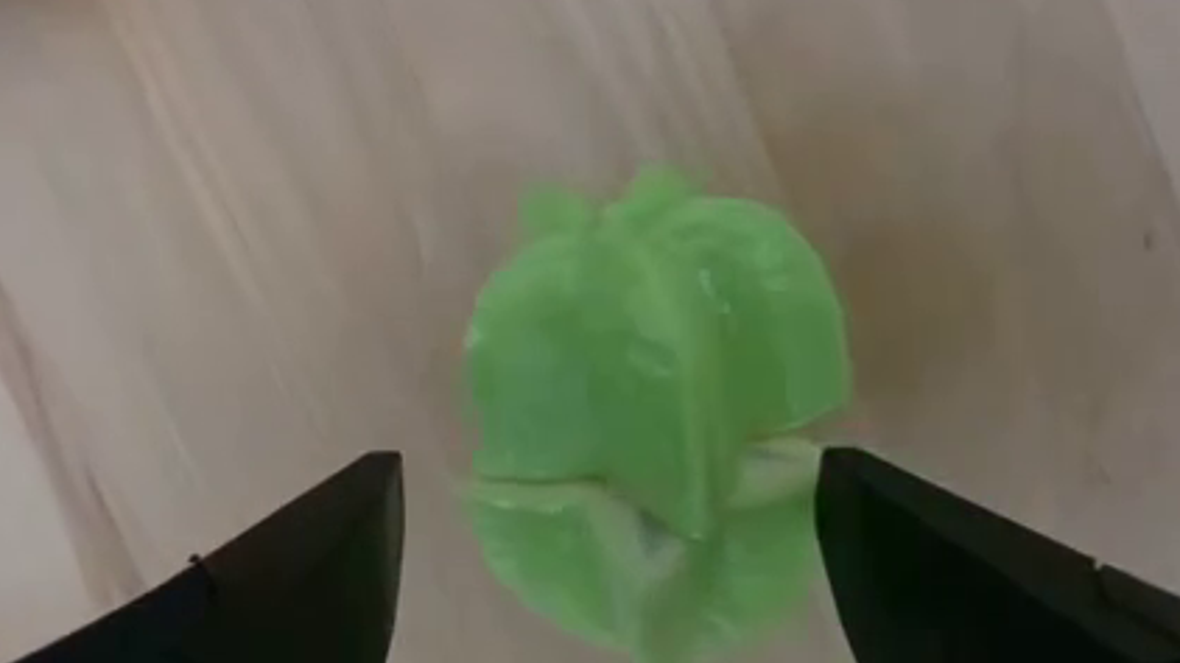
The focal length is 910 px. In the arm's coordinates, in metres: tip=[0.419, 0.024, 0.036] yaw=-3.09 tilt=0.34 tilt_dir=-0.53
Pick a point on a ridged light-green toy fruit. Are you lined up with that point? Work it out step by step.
Ridged light-green toy fruit: at (658, 331)
Spot straight below the gripper: (608, 486)
Offset right in the picture: about 0.006 m
Offset up in the picture: about 0.020 m
Picture right, in the arm's axes = (cos(yaw), sin(yaw)) = (cos(-3.09), sin(-3.09)) = (-0.999, -0.052)
Picture up, in the arm's axes = (-sin(yaw), cos(yaw)) = (0.052, -0.999)
Move = offset right * picture right + offset up * picture up = 0.006 * (-0.999, -0.052) + 0.020 * (0.052, -0.999) = (-0.005, -0.020) m
New position = tip + move = (0.419, 0.024) + (-0.005, -0.020) = (0.414, 0.004) m
Length of the move = sqrt((-0.005)^2 + (-0.020)^2) = 0.021 m
Lined up (within 0.02 m)? 0.021 >= 0.02, so no
